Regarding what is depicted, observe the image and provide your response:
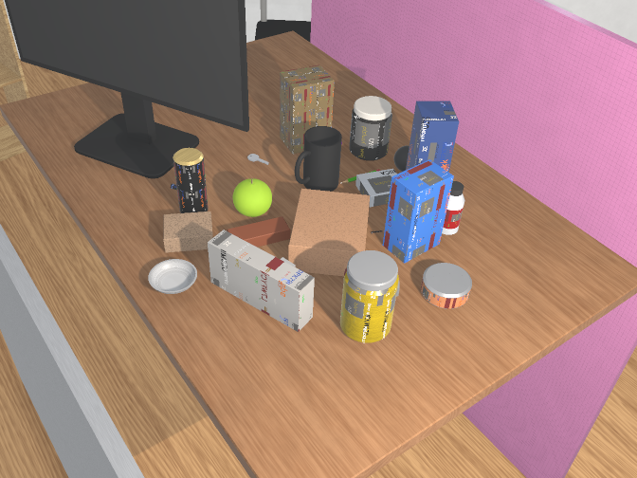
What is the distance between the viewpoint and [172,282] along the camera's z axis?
1.164 meters

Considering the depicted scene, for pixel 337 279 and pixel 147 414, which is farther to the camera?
pixel 147 414

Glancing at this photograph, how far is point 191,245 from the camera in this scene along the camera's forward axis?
48.02 inches

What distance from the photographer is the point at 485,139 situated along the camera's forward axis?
1.546 meters

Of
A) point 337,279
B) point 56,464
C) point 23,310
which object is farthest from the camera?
point 56,464

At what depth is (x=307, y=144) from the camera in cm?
131.2

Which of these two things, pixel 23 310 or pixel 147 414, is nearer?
pixel 23 310

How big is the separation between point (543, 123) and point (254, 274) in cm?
71.4

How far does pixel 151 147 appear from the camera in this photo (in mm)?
1449

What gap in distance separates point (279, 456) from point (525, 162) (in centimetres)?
87.7

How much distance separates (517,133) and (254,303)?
71.9cm

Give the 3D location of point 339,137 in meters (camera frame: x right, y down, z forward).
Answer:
(0.042, -0.201, 1.333)

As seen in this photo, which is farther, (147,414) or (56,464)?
(147,414)

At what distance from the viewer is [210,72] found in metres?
1.249

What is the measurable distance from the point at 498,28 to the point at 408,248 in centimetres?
54.1

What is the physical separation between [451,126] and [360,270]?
37.1cm

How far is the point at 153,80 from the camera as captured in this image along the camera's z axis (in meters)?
1.326

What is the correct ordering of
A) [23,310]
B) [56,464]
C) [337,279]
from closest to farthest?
[23,310], [337,279], [56,464]

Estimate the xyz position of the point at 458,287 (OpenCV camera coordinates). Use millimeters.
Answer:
(237, 83, 1134)

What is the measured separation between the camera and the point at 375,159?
145.7 cm

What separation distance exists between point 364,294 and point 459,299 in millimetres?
209

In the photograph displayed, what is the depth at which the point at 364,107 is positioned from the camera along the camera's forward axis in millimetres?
1404

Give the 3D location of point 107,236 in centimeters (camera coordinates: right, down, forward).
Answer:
(-38.4, -0.4, 124.9)
